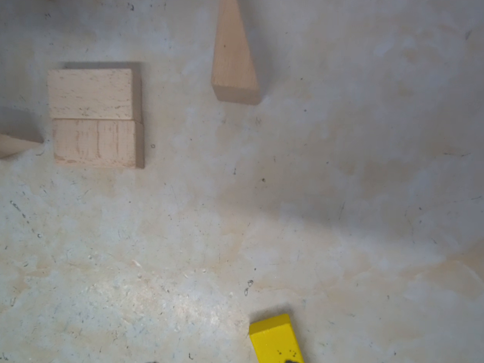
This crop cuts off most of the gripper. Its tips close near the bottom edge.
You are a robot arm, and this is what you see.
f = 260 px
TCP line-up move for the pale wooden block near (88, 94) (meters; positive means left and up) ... 0.089, 0.077
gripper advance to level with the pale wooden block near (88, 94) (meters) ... 0.118
